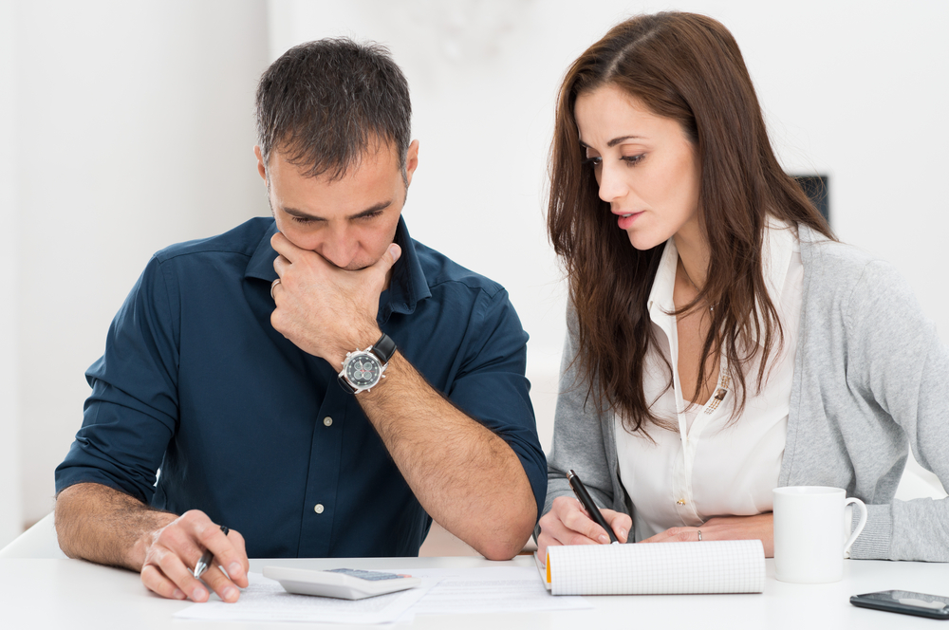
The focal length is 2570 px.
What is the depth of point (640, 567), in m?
3.017
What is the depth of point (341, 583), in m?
3.001
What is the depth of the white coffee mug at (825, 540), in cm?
305.4
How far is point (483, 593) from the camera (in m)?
3.045
